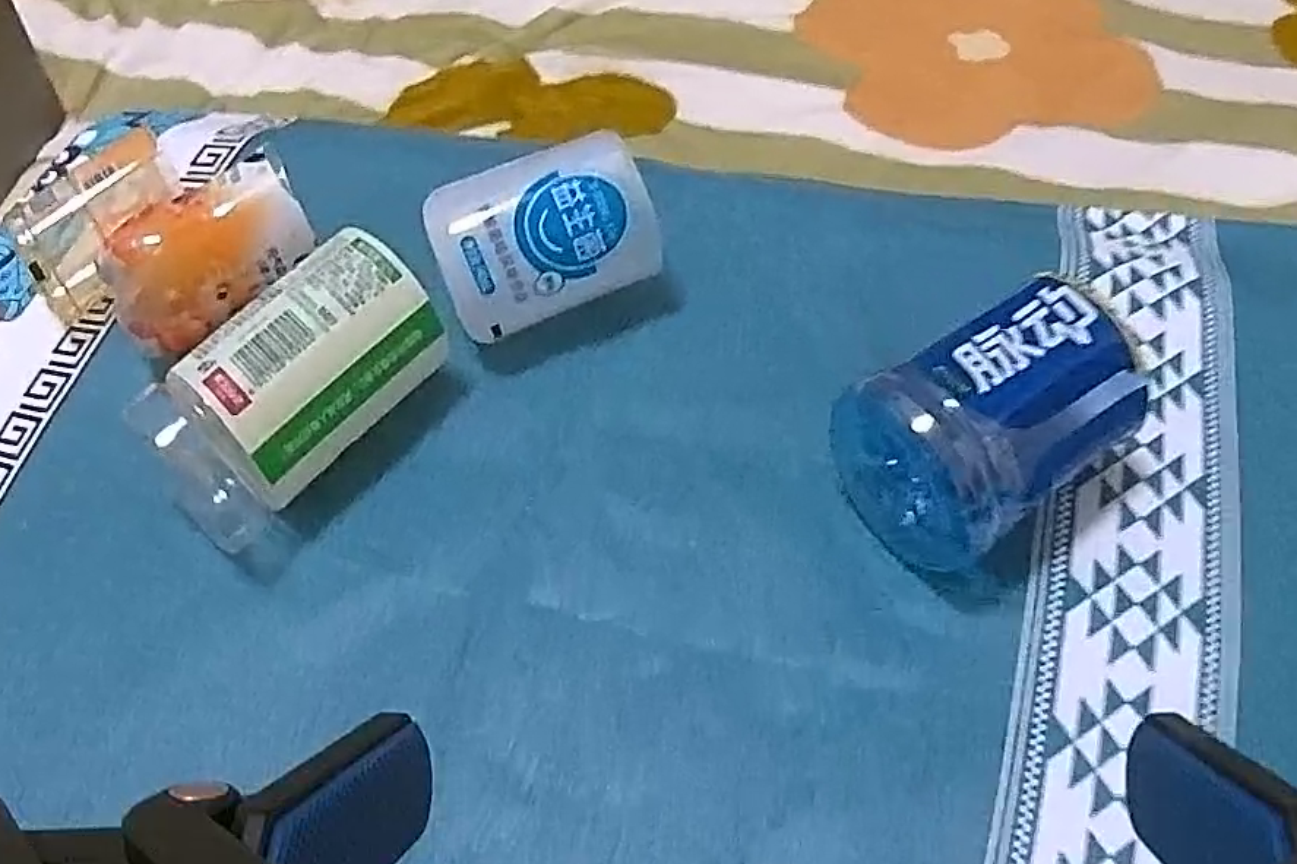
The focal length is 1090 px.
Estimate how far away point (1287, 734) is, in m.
0.304
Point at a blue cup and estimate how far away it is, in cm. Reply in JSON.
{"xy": [989, 430], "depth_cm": 30.1}
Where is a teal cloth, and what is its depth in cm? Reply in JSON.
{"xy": [609, 620], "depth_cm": 33.4}
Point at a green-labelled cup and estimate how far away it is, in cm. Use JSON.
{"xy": [301, 379], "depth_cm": 32.5}
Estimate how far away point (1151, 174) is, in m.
0.714
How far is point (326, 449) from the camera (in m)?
0.340
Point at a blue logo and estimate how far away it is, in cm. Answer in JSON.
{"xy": [543, 240], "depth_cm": 36.0}
